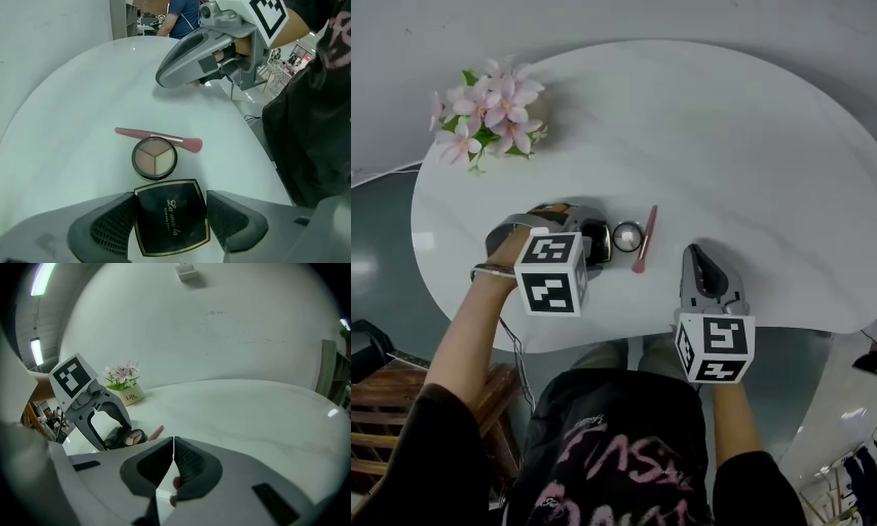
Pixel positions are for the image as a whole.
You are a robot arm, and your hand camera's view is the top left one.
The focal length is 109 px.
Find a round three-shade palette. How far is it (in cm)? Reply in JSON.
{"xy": [155, 158], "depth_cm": 11.3}
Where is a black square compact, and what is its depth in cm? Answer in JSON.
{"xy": [171, 216], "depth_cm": 8.2}
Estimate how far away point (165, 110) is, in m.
0.173
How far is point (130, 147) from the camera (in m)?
0.133
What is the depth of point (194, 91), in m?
0.210
